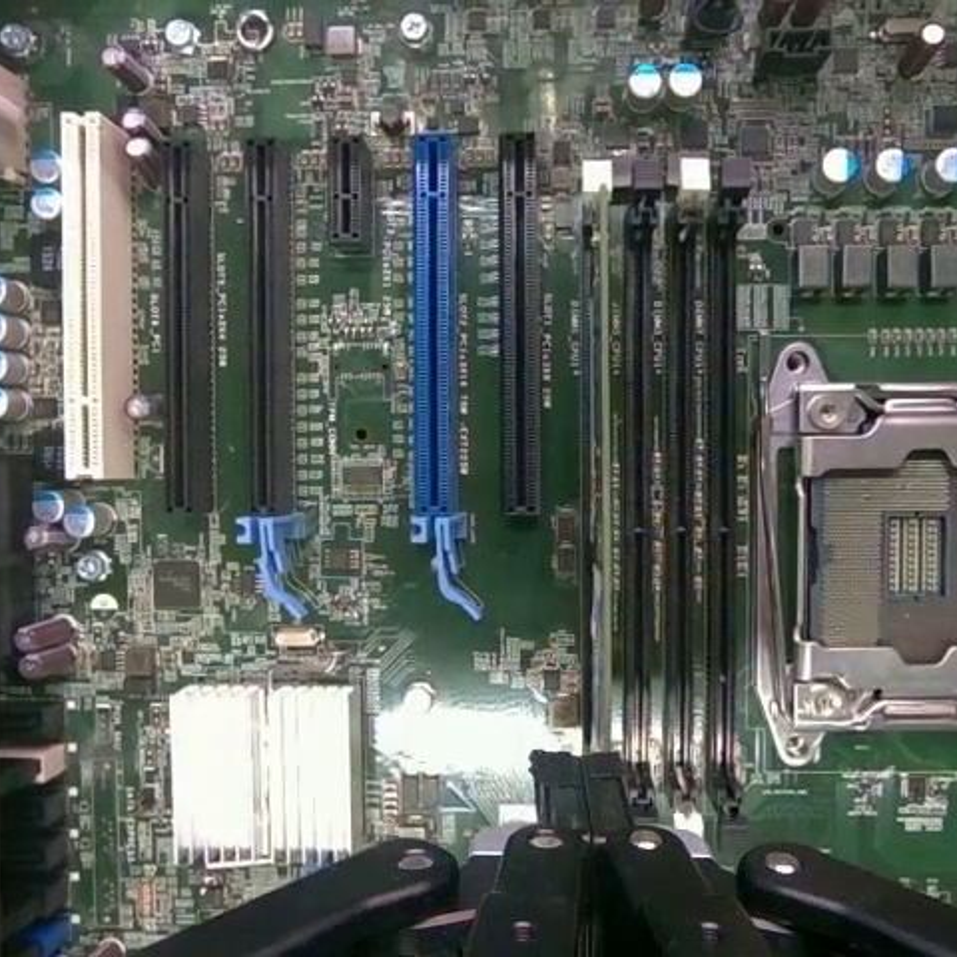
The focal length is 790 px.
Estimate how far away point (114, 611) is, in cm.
19.8
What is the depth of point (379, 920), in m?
0.083
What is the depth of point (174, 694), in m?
0.188
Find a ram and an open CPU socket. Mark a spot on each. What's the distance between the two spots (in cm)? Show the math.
Ram: at (595, 459), depth ≈ 19.2 cm
Open CPU socket: at (910, 537), depth ≈ 18.9 cm
Offset across the image ≈ 7.8 cm
Depth offset = 19.2 − 18.9 = 0.3 cm
Total distance = √(offset across the image² + depth offset²) = √(7.8² + 0.3²) = 7.8 cm
